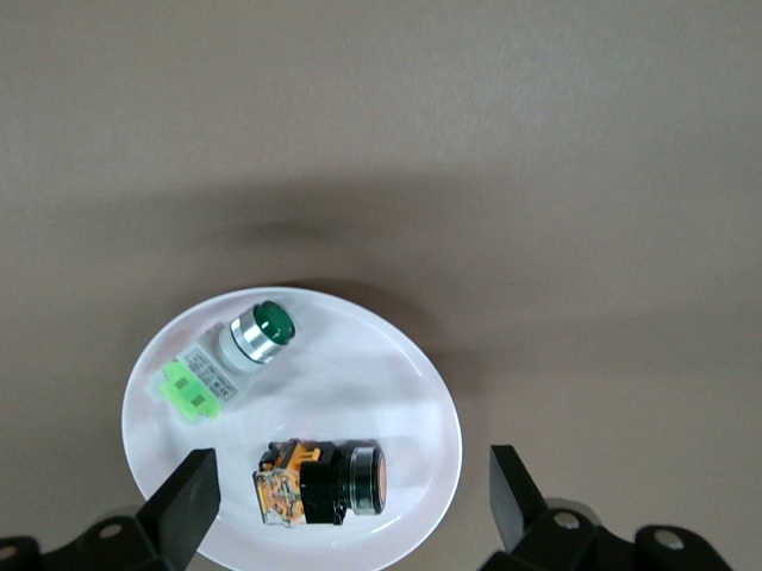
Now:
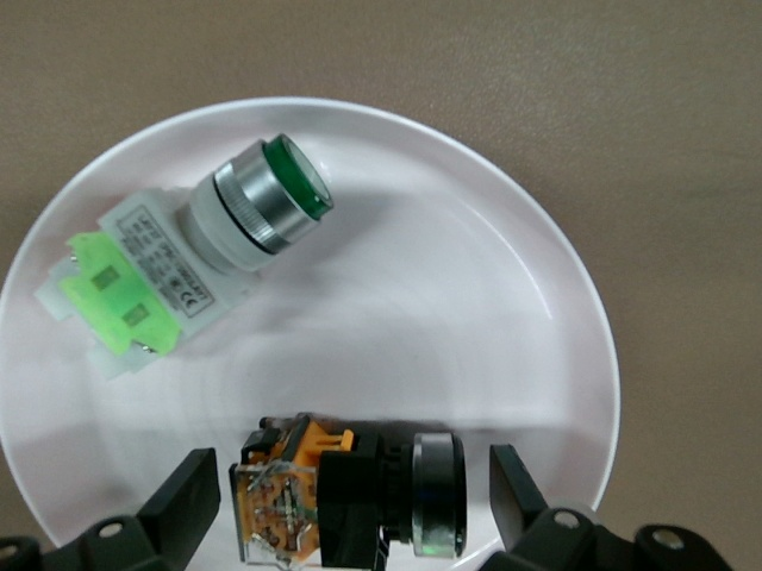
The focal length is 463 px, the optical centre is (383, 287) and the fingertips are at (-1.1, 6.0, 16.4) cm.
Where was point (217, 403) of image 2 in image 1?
[243, 436]
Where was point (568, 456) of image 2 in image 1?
[447, 455]
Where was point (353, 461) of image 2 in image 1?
[318, 467]
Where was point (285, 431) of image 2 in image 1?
[282, 450]
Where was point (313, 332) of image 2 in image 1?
[294, 394]
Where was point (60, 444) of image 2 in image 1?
[159, 462]
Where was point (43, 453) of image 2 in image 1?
[152, 468]
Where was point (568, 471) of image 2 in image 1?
[447, 463]
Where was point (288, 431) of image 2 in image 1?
[284, 450]
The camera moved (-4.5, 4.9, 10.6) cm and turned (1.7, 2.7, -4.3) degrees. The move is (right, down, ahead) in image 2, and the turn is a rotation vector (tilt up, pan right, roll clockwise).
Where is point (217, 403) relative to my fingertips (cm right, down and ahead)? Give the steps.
Match in image 1: (243, 436)
Lens distortion: small
Without the rotation = (243, 436) rotated by (-1.7, -2.7, 4.3) degrees = (206, 442)
Disparity in y = 442 - 403 = 39 px
Pixels from centre = 442 - 287 = 155 px
Depth = (focal length * move down - pixels from centre * move ahead) / disparity = (463 * 4.9 - 155 * 10.6) / 39 = (2268.7 - 1643) / 39 = 625.7 / 39 = 16.0 cm
Right of the camera = (x - centre x) * depth / focal length = (217 - 383) * 16.0 / 463 = -5.7 cm
Down from the camera = (y - centre y) * depth / focal length = (403 - 287) * 16.0 / 463 = 4.0 cm
From the fingertips = (right, down, depth) - fingertips = (-5.7, 4.0, 16.0) - (-1.1, 6.0, 16.4) = (-4.6, -2.0, -0.4) cm
Would the fingertips close on that exact spot? no
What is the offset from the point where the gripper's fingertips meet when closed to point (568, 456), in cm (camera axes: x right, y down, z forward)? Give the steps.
Match in image 1: (447, 455)
Lens distortion: small
Without the rotation = (447, 455) rotated by (-1.7, -2.7, 4.3) degrees = (412, 473)
Disparity in x = 412 - 568 = -156 px
Pixels from centre = 412 - 383 = 29 px
Depth = (focal length * move right - pixels from centre * move ahead) / disparity = (463 * (-4.5) - 29 * 10.6) / (-156) = (-2083.5 - 307.4) / (-156) = -2390.9 / (-156) = 15.3 cm
Right of the camera = (x - centre x) * depth / focal length = (568 - 383) * 15.3 / 463 = 6.1 cm
Down from the camera = (y - centre y) * depth / focal length = (456 - 287) * 15.3 / 463 = 5.6 cm
From the fingertips = (right, down, depth) - fingertips = (6.1, 5.6, 15.3) - (-1.1, 6.0, 16.4) = (7.2, -0.4, -1.1) cm
Would the fingertips close on that exact spot? no
